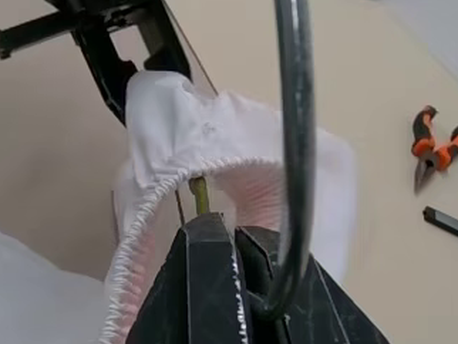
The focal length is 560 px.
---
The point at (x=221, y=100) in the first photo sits 18.4 cm from the camera.
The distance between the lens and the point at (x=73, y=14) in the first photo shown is 23.6 cm.
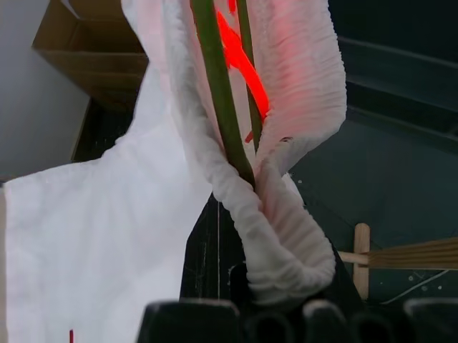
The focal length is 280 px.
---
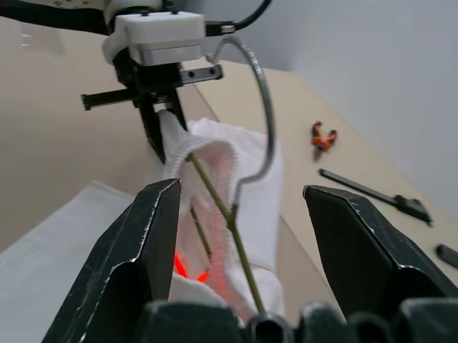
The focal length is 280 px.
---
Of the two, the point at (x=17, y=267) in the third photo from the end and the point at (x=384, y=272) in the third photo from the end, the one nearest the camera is the point at (x=17, y=267) in the third photo from the end.
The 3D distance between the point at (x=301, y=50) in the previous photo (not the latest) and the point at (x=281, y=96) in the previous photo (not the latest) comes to 2.2 cm.
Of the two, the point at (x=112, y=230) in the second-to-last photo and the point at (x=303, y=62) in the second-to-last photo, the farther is the point at (x=112, y=230) in the second-to-last photo.
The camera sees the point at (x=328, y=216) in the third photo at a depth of 8.6 cm.
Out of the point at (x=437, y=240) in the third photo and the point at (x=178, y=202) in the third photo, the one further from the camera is the point at (x=437, y=240) in the third photo.
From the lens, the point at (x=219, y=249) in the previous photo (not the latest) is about 6.4 cm away.
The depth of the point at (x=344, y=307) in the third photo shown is 7.6 cm.
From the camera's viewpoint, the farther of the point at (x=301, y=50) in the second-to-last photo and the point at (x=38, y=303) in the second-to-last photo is the point at (x=38, y=303) in the second-to-last photo.
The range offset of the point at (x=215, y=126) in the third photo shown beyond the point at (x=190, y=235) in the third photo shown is 16.9 cm.
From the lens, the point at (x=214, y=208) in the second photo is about 7.0 cm away.
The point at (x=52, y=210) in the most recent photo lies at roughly 27.2 cm from the camera.
